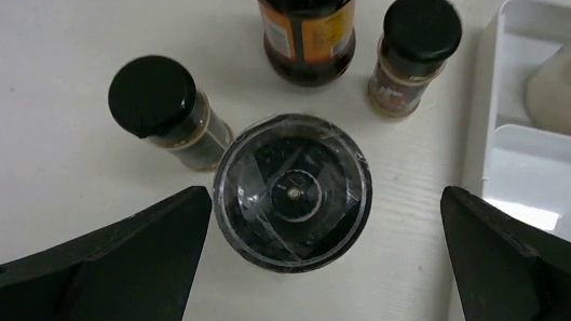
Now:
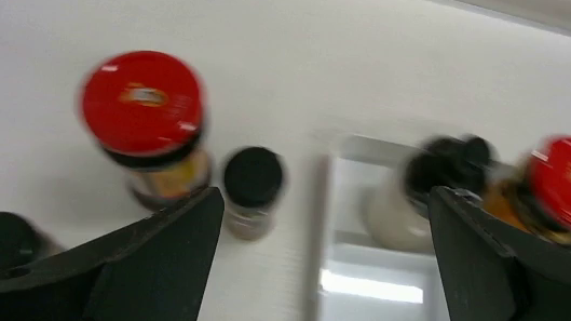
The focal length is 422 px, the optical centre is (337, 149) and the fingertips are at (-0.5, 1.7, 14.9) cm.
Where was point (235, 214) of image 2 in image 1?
[392, 76]
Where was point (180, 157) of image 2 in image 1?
[335, 1]
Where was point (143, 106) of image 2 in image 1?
out of view
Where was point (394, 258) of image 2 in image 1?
[565, 146]
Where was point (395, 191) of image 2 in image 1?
out of view
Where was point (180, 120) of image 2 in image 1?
out of view
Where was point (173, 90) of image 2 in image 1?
out of view
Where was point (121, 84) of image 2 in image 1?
out of view
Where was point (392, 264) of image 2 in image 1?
[559, 154]
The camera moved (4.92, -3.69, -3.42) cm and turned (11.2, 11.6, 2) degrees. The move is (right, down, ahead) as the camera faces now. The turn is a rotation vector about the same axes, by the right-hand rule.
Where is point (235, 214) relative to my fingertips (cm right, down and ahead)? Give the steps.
In image 1: (392, 76)
Lens distortion: small
With the camera's turn undone = (392, 76) rotated by (-11.2, -11.6, -2) degrees = (305, 159)
Parallax in x = 305 - 235 = 70 px
Pixels from centre = 305 - 337 = -32 px
Depth = (focal length * move right - pixels from centre * move ahead) / parallax = (422 * 4.92 - (-32) * (-3.42)) / 70 = (2076.24 - 109.44) / 70 = 1966.8 / 70 = 28.1 cm
Right of the camera = (x - centre x) * depth / focal length = (235 - 337) * 28.1 / 422 = -6.8 cm
Down from the camera = (y - centre y) * depth / focal length = (214 - 149) * 28.1 / 422 = 4.3 cm
From the fingertips = (right, down, depth) - fingertips = (-6.8, 4.3, 28.1) - (-0.5, 1.7, 14.9) = (-6.3, 2.6, 13.2) cm
Between the fingers? no
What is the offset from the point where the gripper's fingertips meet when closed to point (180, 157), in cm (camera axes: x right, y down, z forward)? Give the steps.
In image 1: (335, 1)
Lens distortion: small
With the camera's turn undone = (335, 1) rotated by (-11.2, -11.6, -2) degrees = (247, 88)
Parallax in y = 88 - 157 = -69 px
Pixels from centre = 88 - 149 = -61 px
Depth = (focal length * move down - pixels from centre * move ahead) / parallax = (422 * (-3.69) - (-61) * (-3.42)) / (-69) = (-1557.18 - 208.62) / (-69) = -1765.8 / (-69) = 25.6 cm
Right of the camera = (x - centre x) * depth / focal length = (180 - 337) * 25.6 / 422 = -9.5 cm
Down from the camera = (y - centre y) * depth / focal length = (157 - 149) * 25.6 / 422 = 0.5 cm
From the fingertips = (right, down, depth) - fingertips = (-9.5, 0.5, 25.6) - (-0.5, 1.7, 14.9) = (-9.0, -1.2, 10.7) cm
Between the fingers? no
